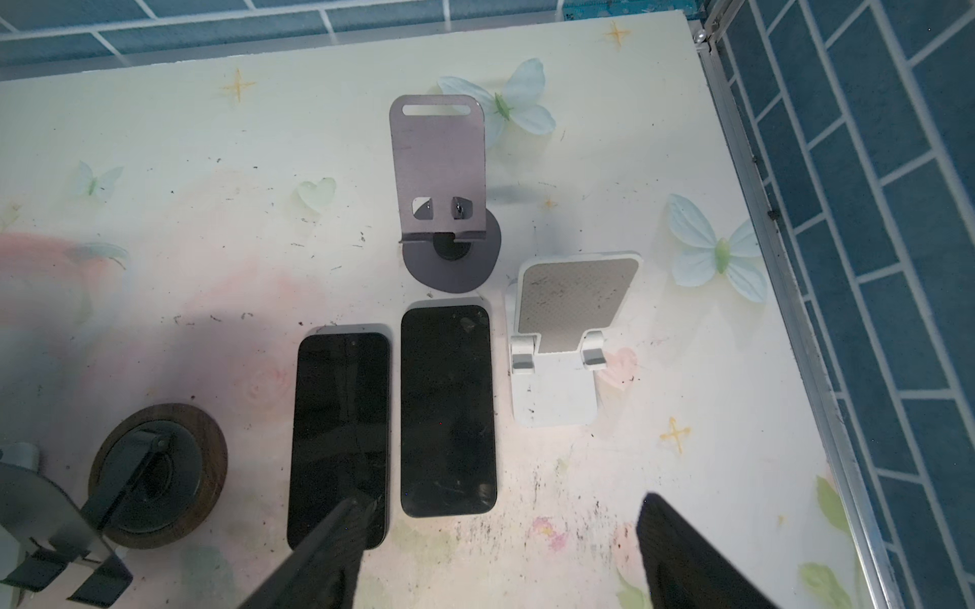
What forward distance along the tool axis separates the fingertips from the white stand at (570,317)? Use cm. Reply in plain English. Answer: The approach depth from the fingertips to the white stand at (570,317) is about 13 centimetres.
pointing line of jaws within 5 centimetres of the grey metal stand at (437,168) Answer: no
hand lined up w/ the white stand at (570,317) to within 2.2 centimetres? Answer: no
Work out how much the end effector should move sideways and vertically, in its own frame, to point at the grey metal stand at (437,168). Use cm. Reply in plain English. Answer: To line the gripper up with the grey metal stand at (437,168) in its own frame, it should move 4 centimetres left and 7 centimetres up.
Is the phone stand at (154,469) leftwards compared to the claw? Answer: yes
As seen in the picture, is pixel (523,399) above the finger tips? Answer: Yes.
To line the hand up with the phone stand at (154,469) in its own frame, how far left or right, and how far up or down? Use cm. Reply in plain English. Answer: Aligning the claw with the phone stand at (154,469) in the end effector's frame takes 24 centimetres left and 11 centimetres down.
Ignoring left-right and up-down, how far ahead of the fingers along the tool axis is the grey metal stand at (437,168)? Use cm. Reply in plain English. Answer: The approach depth from the fingertips to the grey metal stand at (437,168) is about 18 centimetres.
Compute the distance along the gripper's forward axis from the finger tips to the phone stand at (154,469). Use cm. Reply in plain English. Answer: Only counting the approach direction, the phone stand at (154,469) is forward of the fingertip plane by 11 centimetres.
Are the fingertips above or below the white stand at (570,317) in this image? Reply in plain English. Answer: In the image, the fingertips are below the white stand at (570,317).
